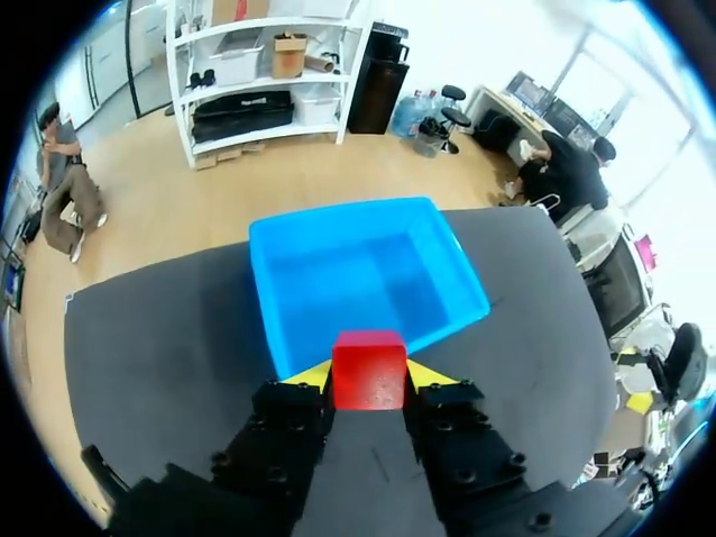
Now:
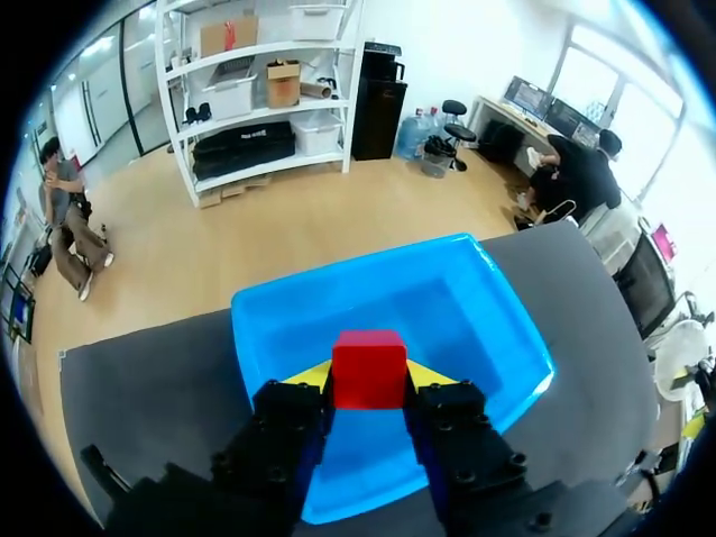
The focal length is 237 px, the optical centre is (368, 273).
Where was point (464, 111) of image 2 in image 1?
[462, 97]
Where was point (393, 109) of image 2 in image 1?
[392, 88]
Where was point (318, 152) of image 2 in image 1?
[314, 122]
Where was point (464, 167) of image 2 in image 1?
[456, 150]
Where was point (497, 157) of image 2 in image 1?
[491, 145]
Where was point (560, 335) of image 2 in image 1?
[511, 298]
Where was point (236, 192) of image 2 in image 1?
[231, 156]
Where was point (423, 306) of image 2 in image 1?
[389, 252]
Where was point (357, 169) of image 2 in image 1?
[351, 141]
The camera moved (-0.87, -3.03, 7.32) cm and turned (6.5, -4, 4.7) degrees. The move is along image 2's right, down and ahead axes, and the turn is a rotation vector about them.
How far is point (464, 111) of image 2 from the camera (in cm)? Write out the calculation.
In image 1: (462, 97)
Lens distortion: too large to triangulate
Depth by eye ≈ 162.0 cm
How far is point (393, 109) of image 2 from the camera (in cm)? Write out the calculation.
In image 1: (392, 88)
Lens distortion: too large to triangulate
Depth by eye ≈ 140.9 cm
